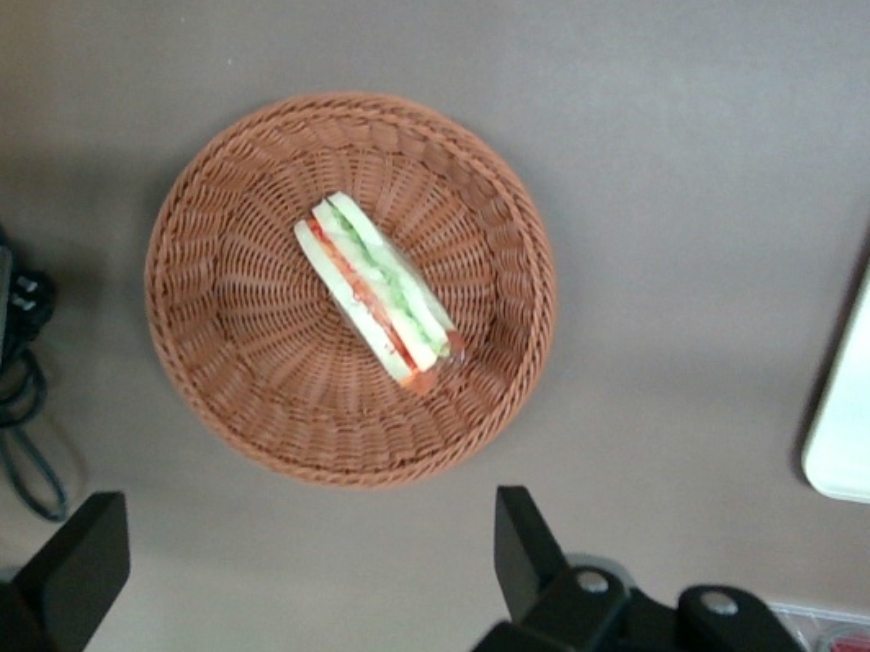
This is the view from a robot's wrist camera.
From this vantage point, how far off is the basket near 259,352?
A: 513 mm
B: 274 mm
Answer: A: 513 mm
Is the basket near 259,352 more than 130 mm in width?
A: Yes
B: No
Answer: A: Yes
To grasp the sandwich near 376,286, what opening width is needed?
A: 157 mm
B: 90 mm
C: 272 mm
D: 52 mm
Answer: D: 52 mm
